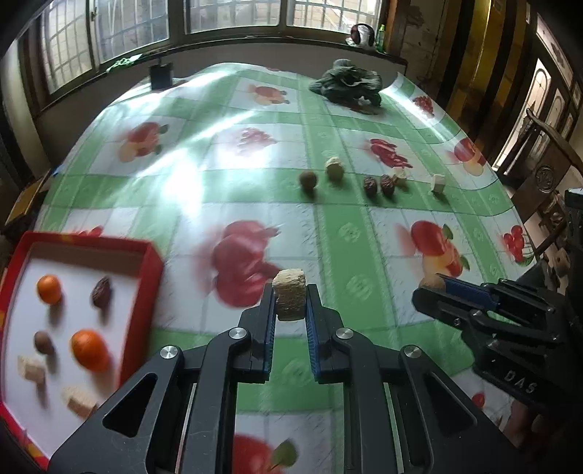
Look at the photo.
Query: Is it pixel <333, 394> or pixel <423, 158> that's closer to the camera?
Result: pixel <333, 394>
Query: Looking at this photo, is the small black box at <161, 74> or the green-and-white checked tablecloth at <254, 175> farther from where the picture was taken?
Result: the small black box
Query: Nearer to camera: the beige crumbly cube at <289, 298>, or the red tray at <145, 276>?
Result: the beige crumbly cube
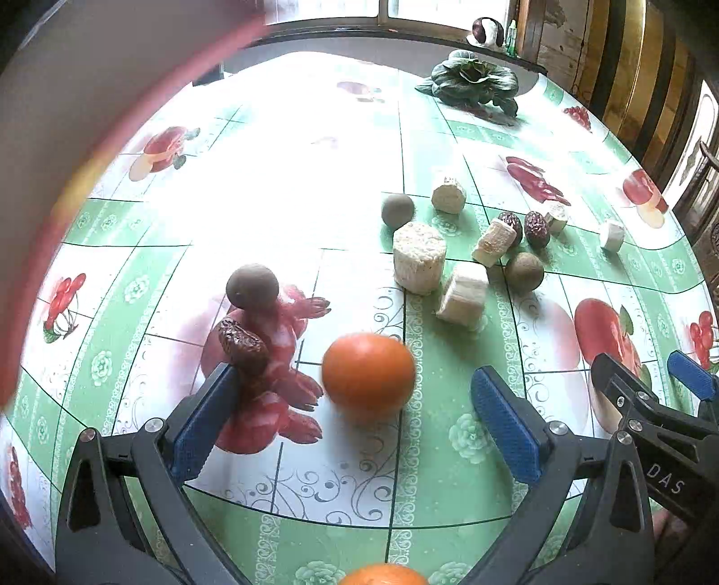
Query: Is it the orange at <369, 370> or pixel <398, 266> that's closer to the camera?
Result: the orange at <369, 370>
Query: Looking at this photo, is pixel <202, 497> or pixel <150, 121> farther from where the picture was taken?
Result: pixel <150, 121>
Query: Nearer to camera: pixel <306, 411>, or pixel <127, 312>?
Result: pixel <306, 411>
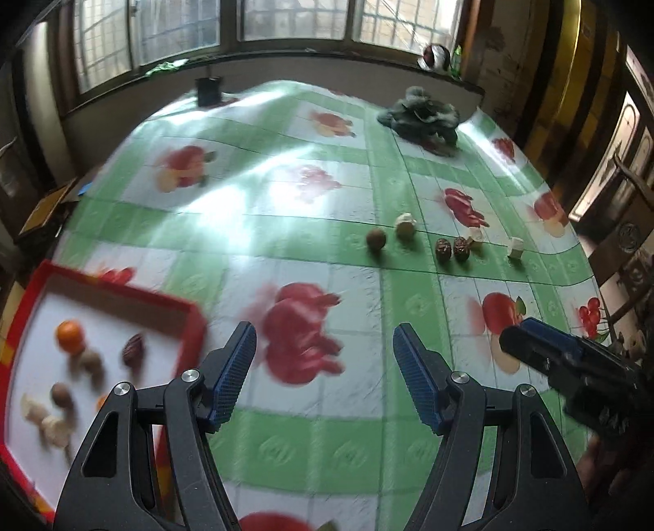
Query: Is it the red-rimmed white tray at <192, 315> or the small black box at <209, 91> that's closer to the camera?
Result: the red-rimmed white tray
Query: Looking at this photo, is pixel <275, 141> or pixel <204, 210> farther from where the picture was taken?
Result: pixel <275, 141>
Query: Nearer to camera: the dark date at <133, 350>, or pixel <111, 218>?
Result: the dark date at <133, 350>
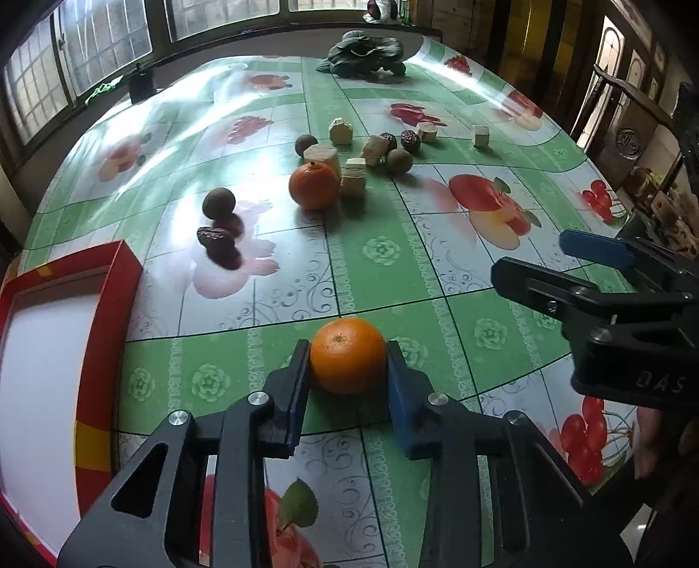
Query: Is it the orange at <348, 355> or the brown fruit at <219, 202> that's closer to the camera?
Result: the orange
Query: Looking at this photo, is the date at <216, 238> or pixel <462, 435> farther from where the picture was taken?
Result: the date at <216, 238>
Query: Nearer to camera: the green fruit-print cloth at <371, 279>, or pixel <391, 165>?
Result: the green fruit-print cloth at <371, 279>
